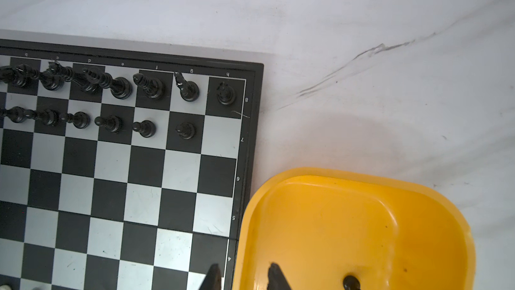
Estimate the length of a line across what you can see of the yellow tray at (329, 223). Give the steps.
Physical size: about 16.2 cm
Edge pixels: (237, 257), (471, 284)
Size in the image = sqrt((471 - 237)^2 + (284 - 257)^2) = 236 px
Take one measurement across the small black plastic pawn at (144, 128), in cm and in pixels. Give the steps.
Physical size: about 2.2 cm
Edge pixels: (132, 128), (156, 128)
Size in the image = 156 - 132 = 24 px
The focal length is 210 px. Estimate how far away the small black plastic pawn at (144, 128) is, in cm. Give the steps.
Distance = focal length * physical size / size in the image = 210 * 2.2 / 24 = 19.3 cm
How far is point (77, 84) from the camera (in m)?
0.204
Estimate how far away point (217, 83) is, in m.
0.206
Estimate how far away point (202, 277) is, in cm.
20.8
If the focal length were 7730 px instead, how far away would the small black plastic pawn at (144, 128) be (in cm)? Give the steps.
Distance = focal length * physical size / size in the image = 7730 * 2.2 / 24 = 708.6 cm
